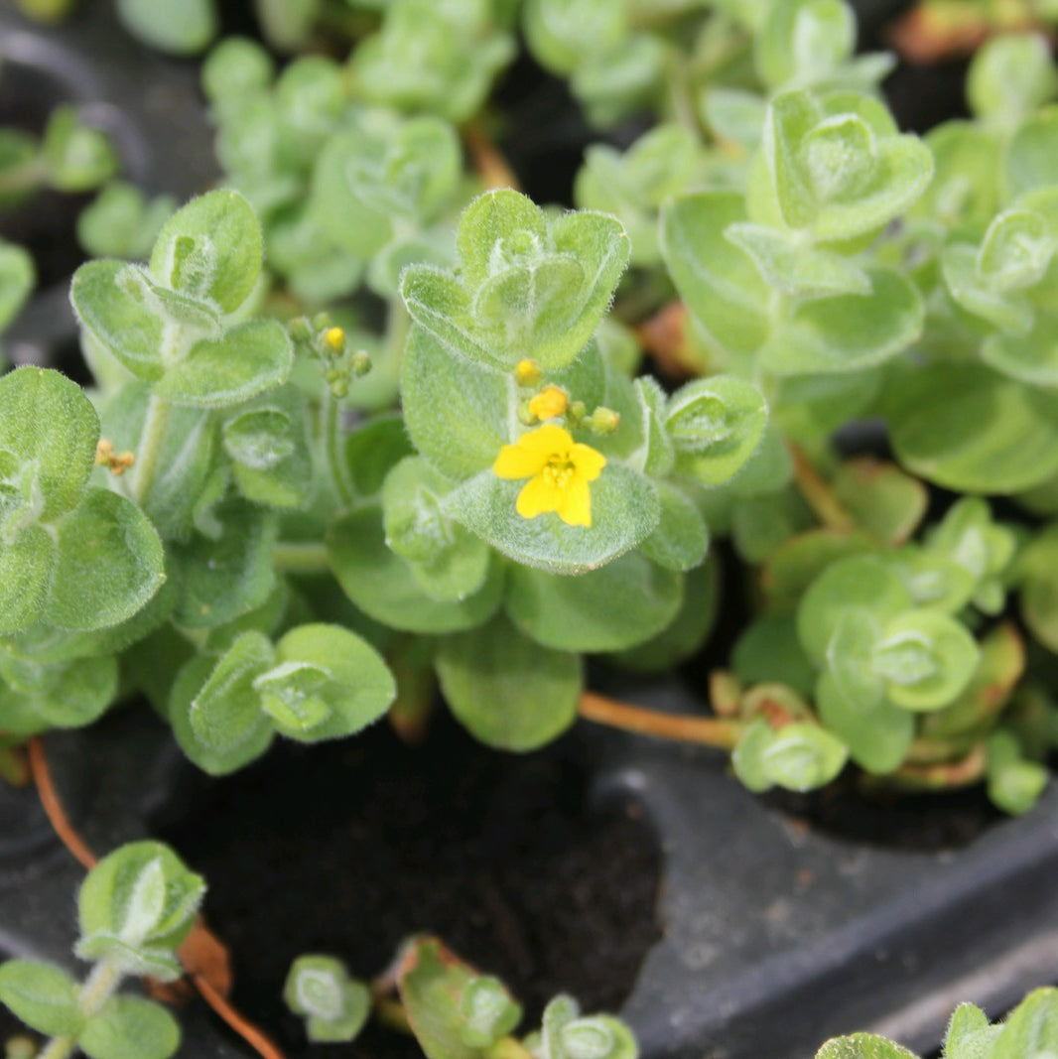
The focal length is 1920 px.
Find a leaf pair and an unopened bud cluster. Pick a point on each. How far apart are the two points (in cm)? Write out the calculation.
Leaf pair: pixel (278, 695), depth ≈ 18.1 cm
Unopened bud cluster: pixel (558, 405), depth ≈ 16.4 cm
Offset in the image plane ≈ 3.7 cm
Depth offset = 18.1 - 16.4 = 1.7 cm
Total distance = √(offset in the image plane² + depth offset²) = √(3.7² + 1.7²) = 4.1 cm
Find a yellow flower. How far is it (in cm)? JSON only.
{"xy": [552, 473], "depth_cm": 16.7}
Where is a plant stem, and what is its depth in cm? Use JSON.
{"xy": [661, 722], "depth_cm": 21.3}
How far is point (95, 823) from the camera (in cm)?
20.2
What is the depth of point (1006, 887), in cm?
20.4
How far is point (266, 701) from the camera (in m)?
0.181
